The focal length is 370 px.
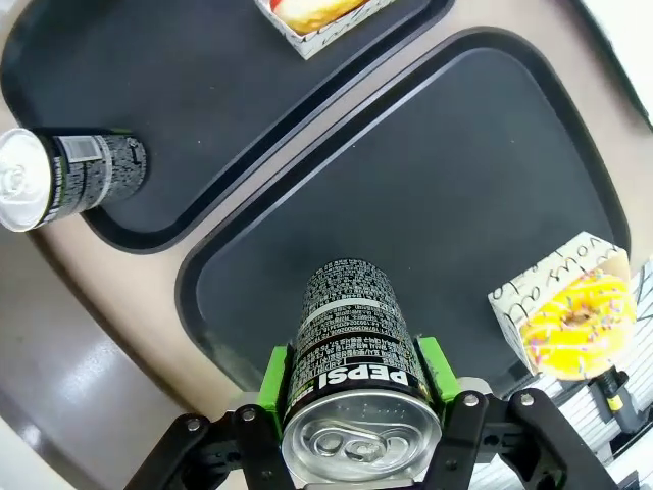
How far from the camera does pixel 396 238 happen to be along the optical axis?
255 millimetres

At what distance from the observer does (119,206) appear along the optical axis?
0.757 feet

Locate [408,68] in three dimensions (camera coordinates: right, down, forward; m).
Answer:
(0.060, -0.123, 0.222)

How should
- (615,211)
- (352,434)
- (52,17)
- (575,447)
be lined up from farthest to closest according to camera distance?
(615,211)
(52,17)
(352,434)
(575,447)

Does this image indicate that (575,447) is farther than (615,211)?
No

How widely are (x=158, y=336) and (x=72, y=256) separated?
0.092 meters

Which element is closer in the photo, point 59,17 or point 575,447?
point 575,447

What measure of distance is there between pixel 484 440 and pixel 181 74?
24.7 centimetres

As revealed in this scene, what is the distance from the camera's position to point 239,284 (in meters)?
0.254

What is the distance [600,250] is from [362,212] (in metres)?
0.177

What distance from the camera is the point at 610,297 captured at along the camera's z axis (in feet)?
0.619

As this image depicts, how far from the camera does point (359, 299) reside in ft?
0.490

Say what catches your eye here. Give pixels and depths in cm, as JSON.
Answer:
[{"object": "black Pepsi can", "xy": [352, 348], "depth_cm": 11.4}]

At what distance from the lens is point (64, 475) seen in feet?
1.021

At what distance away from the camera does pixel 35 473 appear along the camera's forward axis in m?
0.326

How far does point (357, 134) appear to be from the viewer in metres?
0.231

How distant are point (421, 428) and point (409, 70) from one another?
216 mm

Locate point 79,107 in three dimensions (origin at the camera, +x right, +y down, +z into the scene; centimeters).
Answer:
(-16.5, -10.0, 20.3)
